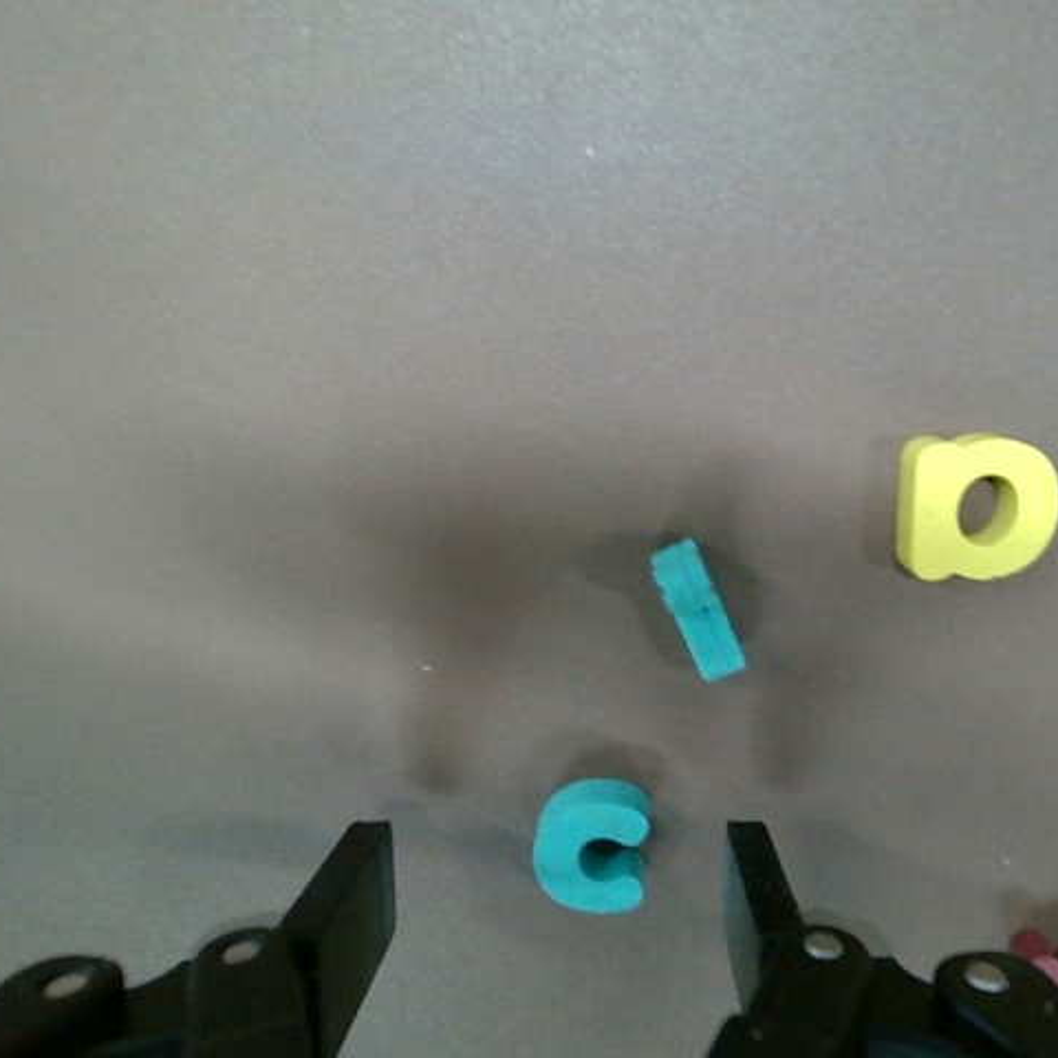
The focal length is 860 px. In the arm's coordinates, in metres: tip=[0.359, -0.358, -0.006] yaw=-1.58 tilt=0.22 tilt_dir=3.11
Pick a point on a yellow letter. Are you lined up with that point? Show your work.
Yellow letter: pixel (940, 468)
Spot straight below the gripper: (557, 861)
Offset right in the picture ≈ 0.066 m
Offset up in the picture ≈ 0.077 m
Picture right, in the arm's axes = (cos(yaw), sin(yaw)) = (cos(-1.58), sin(-1.58)) = (-0.009, -1.000)
Picture up, in the arm's axes = (-sin(yaw), cos(yaw)) = (1.000, -0.009)
Move = offset right × picture right + offset up × picture up = 0.066 × (-0.009, -1.000) + 0.077 × (1.000, -0.009) = (0.076, -0.067) m
New position = tip + move = (0.359, -0.358) + (0.076, -0.067) = (0.435, -0.425) m
Length of the move = √(0.076² + (-0.067)²) = 0.101 m
Lined up (within 0.02 m)? 0.101 ≥ 0.02, so no
